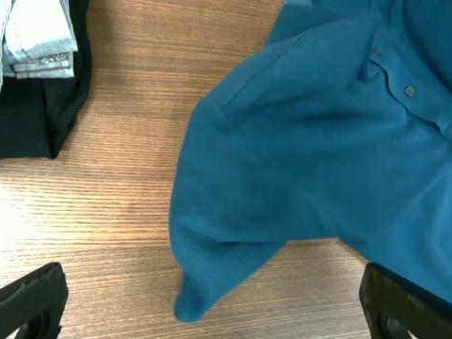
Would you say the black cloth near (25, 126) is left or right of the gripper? Confirmed: left.
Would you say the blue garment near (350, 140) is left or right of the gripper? Confirmed: right.
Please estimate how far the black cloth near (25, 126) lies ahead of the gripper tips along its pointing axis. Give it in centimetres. Still 11.5cm.
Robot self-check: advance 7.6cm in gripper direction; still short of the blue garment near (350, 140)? Yes.
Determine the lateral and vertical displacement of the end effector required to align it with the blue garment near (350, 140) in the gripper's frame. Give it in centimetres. You'd move 12.0cm to the right and 2.3cm down.
